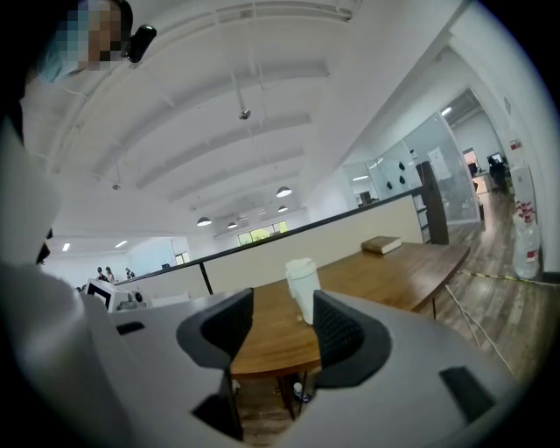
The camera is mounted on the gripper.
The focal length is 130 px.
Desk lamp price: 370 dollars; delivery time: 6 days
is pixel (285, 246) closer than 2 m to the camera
Yep.
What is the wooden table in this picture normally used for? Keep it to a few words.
Putting things on or working at
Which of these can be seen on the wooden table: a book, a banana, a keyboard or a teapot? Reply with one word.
Book
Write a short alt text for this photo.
Gripper over a wooden table in an office
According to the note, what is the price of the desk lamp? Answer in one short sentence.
The desk lamp costs 370 dollars.
